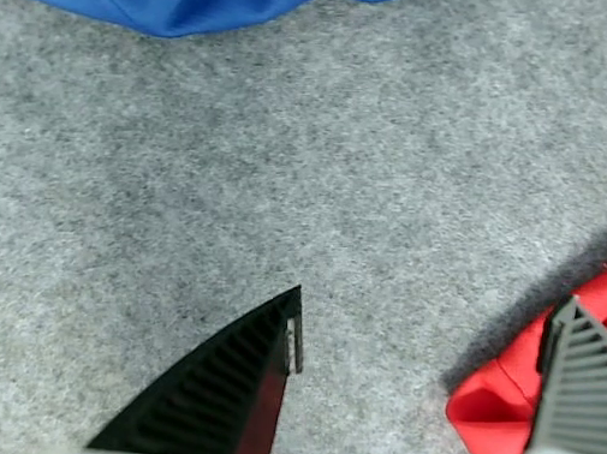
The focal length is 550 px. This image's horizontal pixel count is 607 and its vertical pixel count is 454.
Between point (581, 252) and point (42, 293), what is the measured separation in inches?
7.31

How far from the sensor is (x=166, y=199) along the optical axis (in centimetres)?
18.4

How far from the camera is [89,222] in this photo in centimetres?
18.7

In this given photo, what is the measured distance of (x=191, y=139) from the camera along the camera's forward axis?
0.589ft

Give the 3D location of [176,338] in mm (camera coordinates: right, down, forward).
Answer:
(-45, 39, 195)

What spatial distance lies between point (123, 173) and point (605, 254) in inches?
6.51

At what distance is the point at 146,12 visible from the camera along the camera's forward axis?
15.3 centimetres

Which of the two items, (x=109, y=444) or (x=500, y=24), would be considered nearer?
(x=109, y=444)

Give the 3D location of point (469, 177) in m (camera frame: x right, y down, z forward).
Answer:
(0.055, -0.016, 0.178)

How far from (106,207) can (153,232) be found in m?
0.017

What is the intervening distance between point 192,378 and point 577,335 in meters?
0.070

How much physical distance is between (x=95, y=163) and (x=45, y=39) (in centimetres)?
4.1

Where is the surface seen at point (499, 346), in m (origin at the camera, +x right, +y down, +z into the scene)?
(0.070, 0.043, 0.195)

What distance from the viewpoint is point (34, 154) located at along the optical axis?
18.1cm

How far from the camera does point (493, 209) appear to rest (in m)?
0.180

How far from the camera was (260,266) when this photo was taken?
7.33 inches

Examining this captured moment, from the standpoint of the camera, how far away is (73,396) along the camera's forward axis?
0.203m

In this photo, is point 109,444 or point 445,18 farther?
point 445,18

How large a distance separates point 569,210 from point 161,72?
14.1 centimetres

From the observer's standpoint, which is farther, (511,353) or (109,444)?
(511,353)

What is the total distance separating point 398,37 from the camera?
0.563 ft
